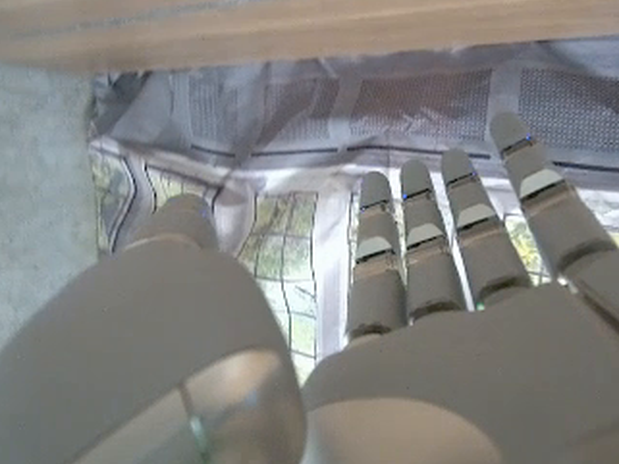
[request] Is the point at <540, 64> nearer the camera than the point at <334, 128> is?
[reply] yep
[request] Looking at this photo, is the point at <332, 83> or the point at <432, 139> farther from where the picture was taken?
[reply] the point at <332, 83>
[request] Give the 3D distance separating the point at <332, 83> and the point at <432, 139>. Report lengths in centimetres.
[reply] 21 cm
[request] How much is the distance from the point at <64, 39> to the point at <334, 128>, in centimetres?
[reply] 43 cm
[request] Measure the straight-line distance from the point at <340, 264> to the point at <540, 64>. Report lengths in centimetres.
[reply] 40 cm
